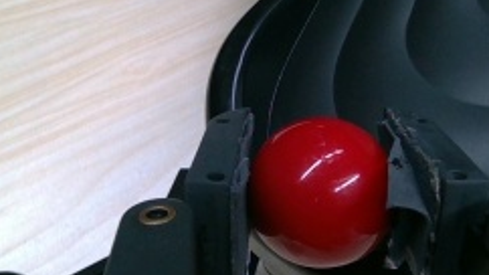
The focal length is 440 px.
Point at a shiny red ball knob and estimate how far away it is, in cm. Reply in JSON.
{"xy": [320, 191], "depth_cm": 8.8}
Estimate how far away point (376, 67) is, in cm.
17.7
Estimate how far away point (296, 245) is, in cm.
9.0
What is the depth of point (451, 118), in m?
0.17
